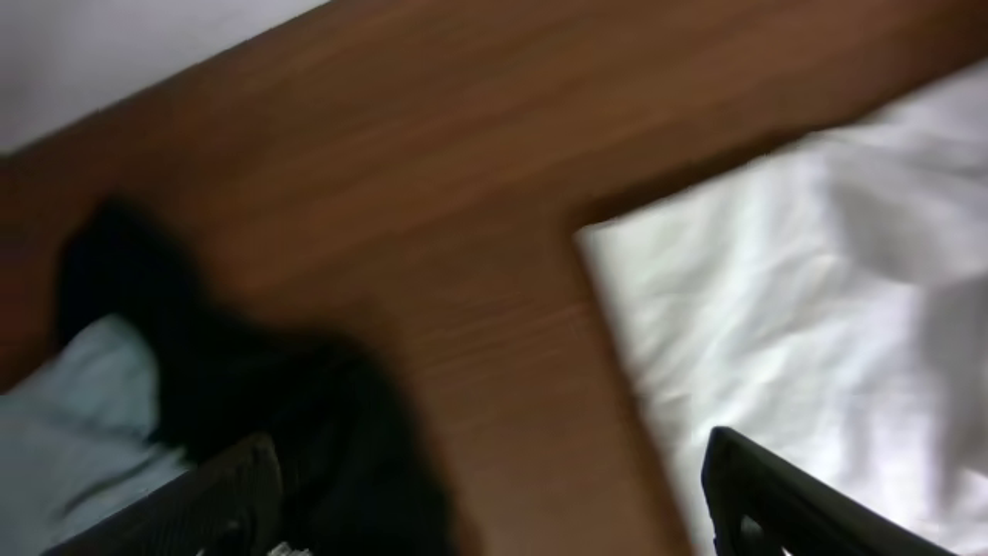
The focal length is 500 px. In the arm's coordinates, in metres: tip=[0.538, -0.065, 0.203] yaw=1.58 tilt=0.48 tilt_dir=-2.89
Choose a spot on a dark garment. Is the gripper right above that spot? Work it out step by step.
Dark garment: pixel (252, 380)
Spot straight below the gripper: (536, 339)
Gap right in the picture ≈ -0.174 m
Gap up in the picture ≈ -0.028 m
Picture right, in the arm's axes = (cos(yaw), sin(yaw)) = (cos(1.58), sin(1.58)) = (-0.009, 1.000)
Picture up, in the arm's axes = (-sin(yaw), cos(yaw)) = (-1.000, -0.009)
Move = gap right × picture right + gap up × picture up = -0.174 × (-0.009, 1.000) + (-0.028) × (-1.000, -0.009) = (0.030, -0.174) m
New position = tip + move = (0.538, -0.065) + (0.030, -0.174) = (0.568, -0.239) m
Distance to move = √(0.030² + (-0.174)²) = 0.177 m
Lined up (within 0.02 m)? 0.177 ≥ 0.02, so no
